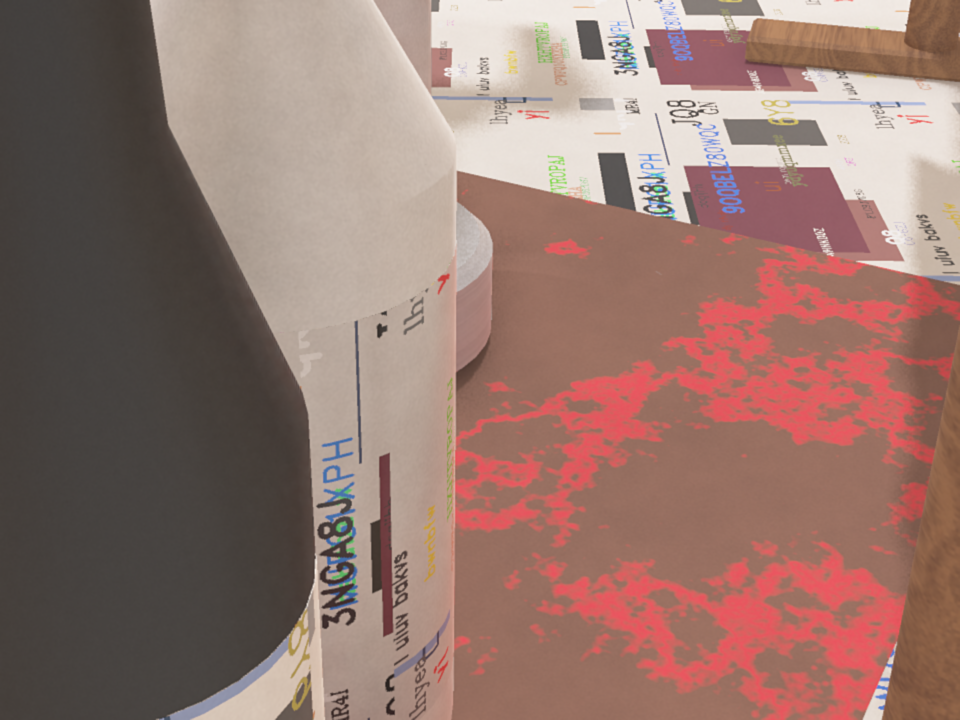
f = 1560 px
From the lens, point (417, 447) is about 11.4 in away.
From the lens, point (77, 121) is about 6.3 in away.
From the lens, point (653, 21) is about 29.7 in away.
